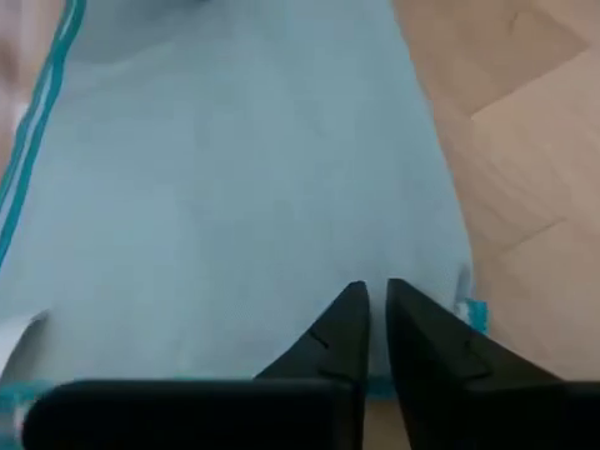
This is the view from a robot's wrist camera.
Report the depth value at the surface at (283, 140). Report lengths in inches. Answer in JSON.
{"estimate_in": 6.1}
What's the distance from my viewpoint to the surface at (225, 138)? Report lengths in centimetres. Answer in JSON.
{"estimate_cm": 16.8}
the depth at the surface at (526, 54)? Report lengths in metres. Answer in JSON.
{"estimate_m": 0.132}
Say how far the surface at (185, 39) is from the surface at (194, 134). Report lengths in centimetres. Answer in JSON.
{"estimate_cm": 6.6}
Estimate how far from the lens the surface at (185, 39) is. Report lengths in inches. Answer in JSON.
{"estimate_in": 8.3}
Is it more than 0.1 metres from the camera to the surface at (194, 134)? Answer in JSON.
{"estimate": true}
